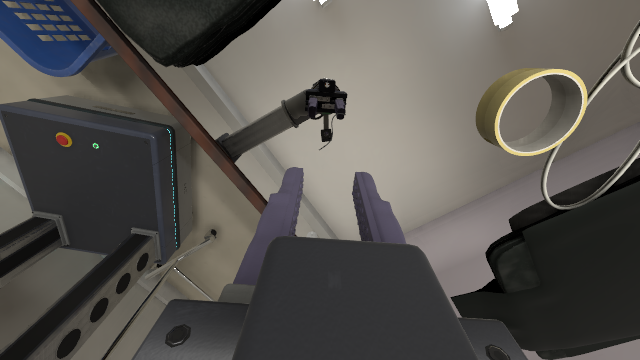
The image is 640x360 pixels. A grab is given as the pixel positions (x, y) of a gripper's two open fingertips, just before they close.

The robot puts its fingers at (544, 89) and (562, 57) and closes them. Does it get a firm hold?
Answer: Yes

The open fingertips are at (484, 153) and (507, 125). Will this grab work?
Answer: Yes

